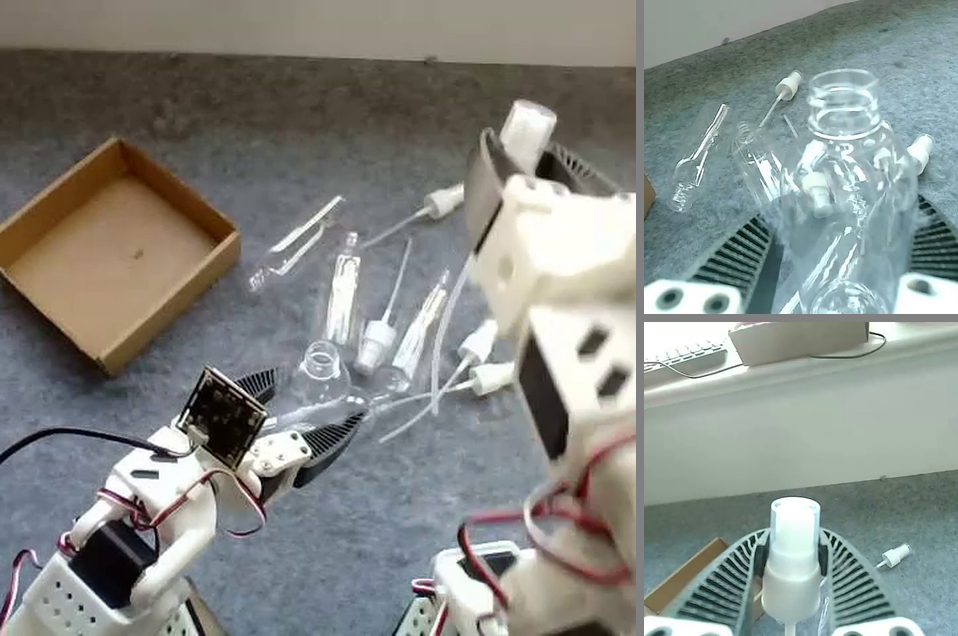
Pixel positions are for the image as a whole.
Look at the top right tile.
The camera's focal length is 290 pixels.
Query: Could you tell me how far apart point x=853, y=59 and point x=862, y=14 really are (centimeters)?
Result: 15.7 centimeters
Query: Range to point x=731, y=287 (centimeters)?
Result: 8.4 centimeters
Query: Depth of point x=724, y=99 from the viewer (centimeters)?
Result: 36.2 centimeters
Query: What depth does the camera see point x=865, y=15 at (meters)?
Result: 0.516 meters
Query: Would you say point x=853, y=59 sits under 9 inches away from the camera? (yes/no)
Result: no
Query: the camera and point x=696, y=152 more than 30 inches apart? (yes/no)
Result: no
